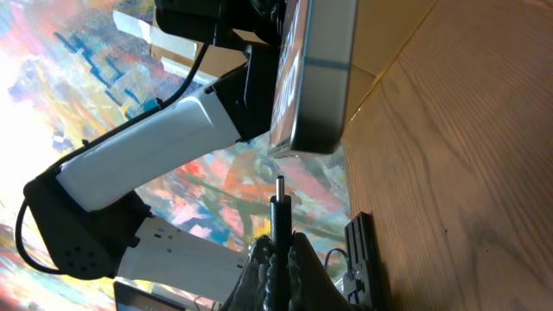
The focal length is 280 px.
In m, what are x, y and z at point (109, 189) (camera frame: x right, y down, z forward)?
(-0.161, 0.035, 0.272)

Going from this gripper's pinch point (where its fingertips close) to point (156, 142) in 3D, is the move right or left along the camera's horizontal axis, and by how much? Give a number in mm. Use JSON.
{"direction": "left", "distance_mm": 106}

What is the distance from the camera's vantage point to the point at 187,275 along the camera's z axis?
0.32 metres

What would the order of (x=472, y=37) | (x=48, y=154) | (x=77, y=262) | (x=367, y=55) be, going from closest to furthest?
(x=77, y=262), (x=472, y=37), (x=367, y=55), (x=48, y=154)

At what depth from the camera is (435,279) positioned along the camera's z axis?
350 millimetres

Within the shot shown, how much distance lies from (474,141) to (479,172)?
0.164 feet

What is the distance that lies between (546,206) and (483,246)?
0.239 ft

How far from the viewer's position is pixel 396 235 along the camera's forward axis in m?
0.45

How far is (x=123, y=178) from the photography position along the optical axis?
0.878 feet

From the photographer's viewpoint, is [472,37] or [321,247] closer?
[472,37]

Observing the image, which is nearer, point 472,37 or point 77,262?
point 77,262

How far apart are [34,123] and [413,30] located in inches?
49.69

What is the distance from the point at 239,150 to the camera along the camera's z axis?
968 mm

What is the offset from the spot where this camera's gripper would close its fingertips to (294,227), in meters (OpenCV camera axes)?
(0.086, 0.276, 1.093)

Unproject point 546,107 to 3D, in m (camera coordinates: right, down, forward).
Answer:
(0.295, -0.051, 0.301)

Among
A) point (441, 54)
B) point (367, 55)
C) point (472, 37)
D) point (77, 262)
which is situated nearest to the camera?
point (77, 262)

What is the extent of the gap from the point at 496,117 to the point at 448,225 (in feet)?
0.50

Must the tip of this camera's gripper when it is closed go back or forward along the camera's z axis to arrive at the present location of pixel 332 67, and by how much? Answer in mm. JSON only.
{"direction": "back", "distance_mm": 50}

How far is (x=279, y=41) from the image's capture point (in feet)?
0.72

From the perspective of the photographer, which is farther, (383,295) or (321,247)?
(321,247)

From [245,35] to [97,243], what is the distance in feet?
0.83

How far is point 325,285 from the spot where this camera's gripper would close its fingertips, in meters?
0.04

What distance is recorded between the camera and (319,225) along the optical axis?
1155 millimetres

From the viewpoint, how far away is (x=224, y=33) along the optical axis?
229 millimetres

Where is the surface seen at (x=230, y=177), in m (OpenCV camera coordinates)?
(-0.164, 0.087, 1.053)

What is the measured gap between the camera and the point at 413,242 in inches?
16.18

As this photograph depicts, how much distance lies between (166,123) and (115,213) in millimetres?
138
